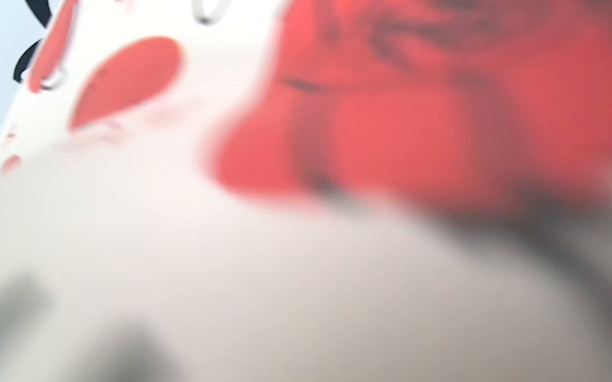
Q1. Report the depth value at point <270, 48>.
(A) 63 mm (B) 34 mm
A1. A

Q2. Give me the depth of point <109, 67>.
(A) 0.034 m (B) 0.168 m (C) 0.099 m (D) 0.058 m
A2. C

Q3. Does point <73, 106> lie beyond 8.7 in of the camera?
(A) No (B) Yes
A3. A

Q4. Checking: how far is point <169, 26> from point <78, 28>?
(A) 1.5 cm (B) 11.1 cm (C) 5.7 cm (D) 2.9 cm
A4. C

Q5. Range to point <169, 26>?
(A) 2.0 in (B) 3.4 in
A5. B

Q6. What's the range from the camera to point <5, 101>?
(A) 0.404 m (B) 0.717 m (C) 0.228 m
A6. A

